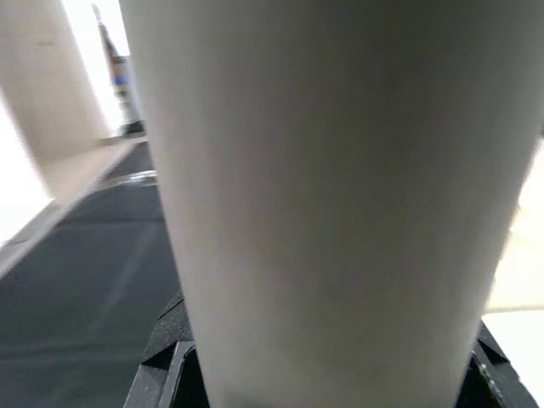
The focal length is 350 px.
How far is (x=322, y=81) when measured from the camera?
3.8 centimetres

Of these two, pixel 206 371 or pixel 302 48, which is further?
pixel 206 371

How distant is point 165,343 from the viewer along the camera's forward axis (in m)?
0.07

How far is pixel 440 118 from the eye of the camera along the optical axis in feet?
0.13

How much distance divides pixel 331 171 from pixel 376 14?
17 mm

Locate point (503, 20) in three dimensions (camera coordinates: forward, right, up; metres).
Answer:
(0.036, 0.025, 0.019)

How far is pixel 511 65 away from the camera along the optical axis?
0.127 feet

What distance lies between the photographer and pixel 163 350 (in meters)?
0.06

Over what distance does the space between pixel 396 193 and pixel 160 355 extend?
5.2cm

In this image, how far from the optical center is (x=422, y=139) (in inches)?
1.57

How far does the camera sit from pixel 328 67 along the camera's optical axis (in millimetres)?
37

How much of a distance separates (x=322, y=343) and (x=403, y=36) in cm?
4.3

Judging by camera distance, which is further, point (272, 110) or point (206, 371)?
point (206, 371)

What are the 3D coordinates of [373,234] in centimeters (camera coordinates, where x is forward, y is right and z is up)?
(4.3, 1.3, -0.4)

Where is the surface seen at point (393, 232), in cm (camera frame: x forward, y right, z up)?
(4.3, 1.6, -0.4)

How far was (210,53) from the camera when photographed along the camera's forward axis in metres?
0.04

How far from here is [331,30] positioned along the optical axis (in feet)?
0.12
